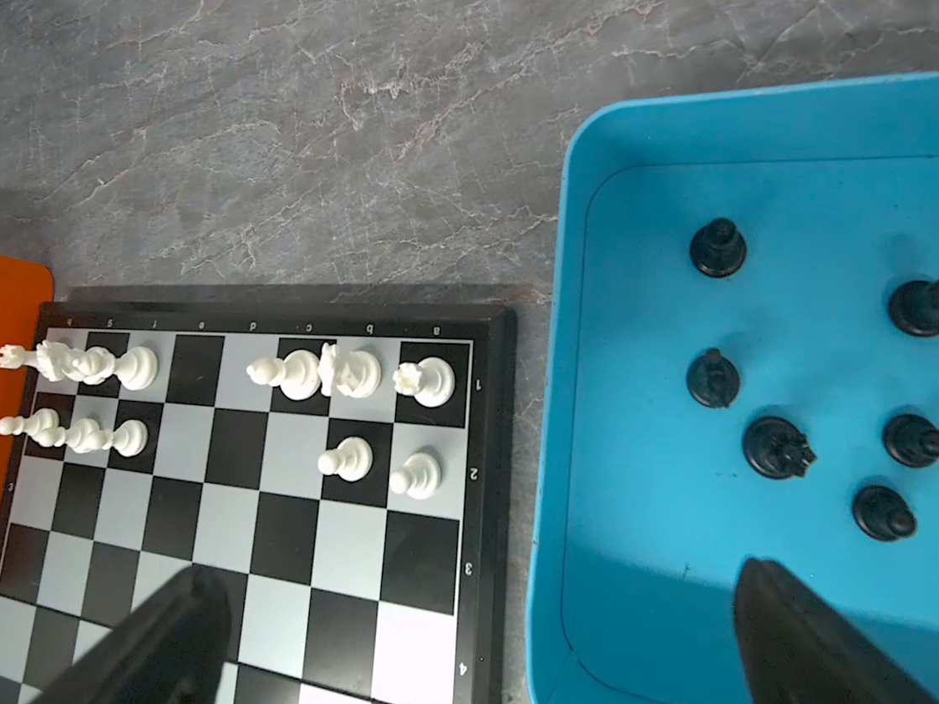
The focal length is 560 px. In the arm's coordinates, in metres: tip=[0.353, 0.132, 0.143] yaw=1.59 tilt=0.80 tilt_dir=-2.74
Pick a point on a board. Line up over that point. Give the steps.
Board: pixel (250, 512)
Where the gripper would land: (596, 501)
Offset right in the image ~ -0.147 m
Offset up in the image ~ -0.007 m
Image right, in the arm's axes = (cos(yaw), sin(yaw)) = (cos(1.59), sin(1.59)) = (-0.019, 1.000)
Image up, in the arm's axes = (-sin(yaw), cos(yaw)) = (-1.000, -0.019)
Move = offset right * image right + offset up * image up = -0.147 * (-0.019, 1.000) + (-0.007) * (-1.000, -0.019) = (0.010, -0.147) m
Goal = tip + move = (0.353, 0.132) + (0.010, -0.147) = (0.363, -0.015) m
Length of the move = sqrt(0.010**2 + (-0.147)**2) = 0.147 m
Lined up to begin with (within 0.02 m)? 0.147 >= 0.02, so no
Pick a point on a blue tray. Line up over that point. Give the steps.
Blue tray: pixel (909, 119)
Where the gripper would land: (596, 501)
Offset right in the image ~ 0.108 m
Offset up in the image ~ 0.111 m
Image right, in the arm's axes = (cos(yaw), sin(yaw)) = (cos(1.59), sin(1.59)) = (-0.019, 1.000)
Image up, in the arm's axes = (-sin(yaw), cos(yaw)) = (-1.000, -0.019)
Move = offset right * image right + offset up * image up = 0.108 * (-0.019, 1.000) + 0.111 * (-1.000, -0.019) = (-0.113, 0.106) m
Goal = tip + move = (0.353, 0.132) + (-0.113, 0.106) = (0.240, 0.238) m
Length of the move = sqrt((-0.113)**2 + 0.106**2) = 0.155 m
Lined up to begin with (within 0.02 m)? 0.155 >= 0.02, so no
